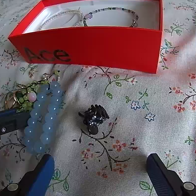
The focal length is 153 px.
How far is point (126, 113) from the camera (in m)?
0.142
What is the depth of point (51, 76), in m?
0.181
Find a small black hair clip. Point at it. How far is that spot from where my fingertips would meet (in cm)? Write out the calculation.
Where the fingertips would meet: at (101, 158), depth ≈ 12.9 cm
Small black hair clip: at (94, 116), depth ≈ 12.5 cm
Ahead = object depth - fingertip depth = 12.5 - 12.9 = -0.4 cm
Right of the fingertips ≈ -0.6 cm
Down from the fingertips ≈ -3.7 cm
Straight-line distance = sqrt(ahead^2 + right^2 + down^2) = sqrt((-0.4)^2 + (-0.6)^2 + (-3.7)^2) = 3.8 cm
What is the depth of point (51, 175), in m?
0.105
